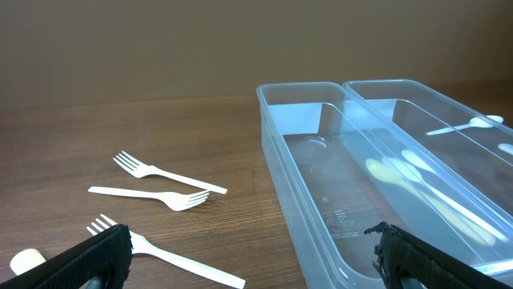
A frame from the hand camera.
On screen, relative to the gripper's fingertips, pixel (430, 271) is lower.
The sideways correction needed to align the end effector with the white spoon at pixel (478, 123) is 27.6 centimetres right.
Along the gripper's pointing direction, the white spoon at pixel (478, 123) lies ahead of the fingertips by 23.1 centimetres.
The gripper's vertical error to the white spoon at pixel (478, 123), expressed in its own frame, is 4.5 centimetres down.
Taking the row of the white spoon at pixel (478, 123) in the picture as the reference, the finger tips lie below it.
